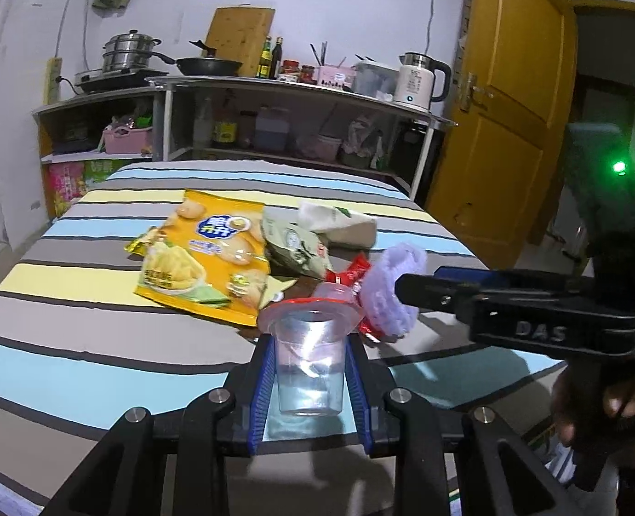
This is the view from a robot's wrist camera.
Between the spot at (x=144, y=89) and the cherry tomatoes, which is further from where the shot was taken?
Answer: Not visible
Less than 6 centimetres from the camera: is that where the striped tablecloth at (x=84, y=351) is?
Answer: No
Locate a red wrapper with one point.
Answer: (x=351, y=275)
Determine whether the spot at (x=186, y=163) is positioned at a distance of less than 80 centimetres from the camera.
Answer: Yes
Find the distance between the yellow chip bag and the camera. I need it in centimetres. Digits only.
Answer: 20.0
